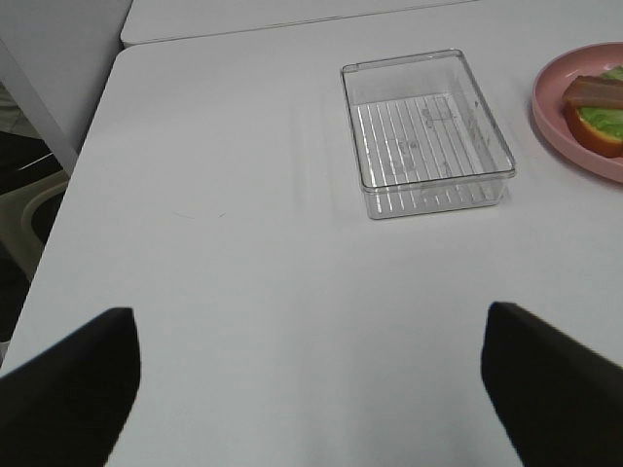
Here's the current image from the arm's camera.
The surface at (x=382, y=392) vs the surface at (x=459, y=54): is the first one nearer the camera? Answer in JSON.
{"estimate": true}
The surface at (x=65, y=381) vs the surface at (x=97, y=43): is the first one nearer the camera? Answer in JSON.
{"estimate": true}
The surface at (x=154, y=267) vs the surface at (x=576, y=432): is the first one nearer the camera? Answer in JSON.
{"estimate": false}
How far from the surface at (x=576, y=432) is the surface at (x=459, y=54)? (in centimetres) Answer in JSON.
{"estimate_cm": 48.9}
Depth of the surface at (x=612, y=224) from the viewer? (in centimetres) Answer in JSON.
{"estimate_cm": 42.0}
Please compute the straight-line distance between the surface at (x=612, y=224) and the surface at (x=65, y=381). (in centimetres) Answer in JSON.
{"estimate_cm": 45.3}
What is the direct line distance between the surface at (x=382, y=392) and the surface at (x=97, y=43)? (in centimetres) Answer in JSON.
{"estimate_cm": 57.4}
